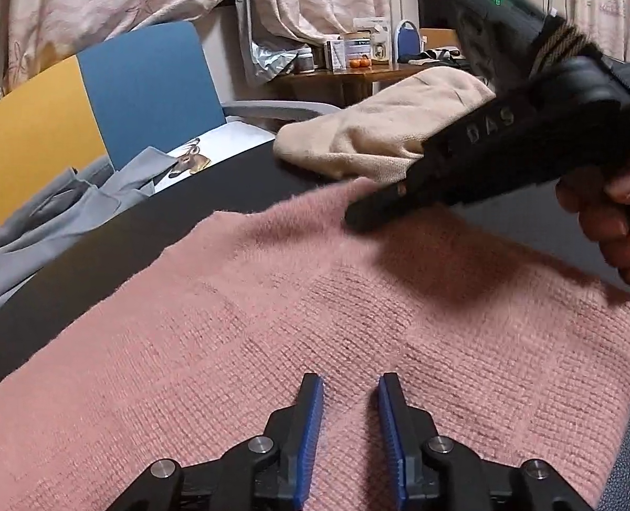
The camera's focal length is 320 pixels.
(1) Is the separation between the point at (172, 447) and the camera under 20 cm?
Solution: yep
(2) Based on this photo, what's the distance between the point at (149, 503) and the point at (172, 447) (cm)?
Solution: About 5.1 cm, straight-line.
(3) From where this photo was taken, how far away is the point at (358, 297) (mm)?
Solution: About 151 mm from the camera.
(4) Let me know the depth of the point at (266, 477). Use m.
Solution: Looks like 0.063 m.
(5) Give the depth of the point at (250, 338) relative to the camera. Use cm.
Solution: Roughly 13.8 cm from the viewpoint.
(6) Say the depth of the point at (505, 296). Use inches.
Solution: I'd estimate 5.2 in.
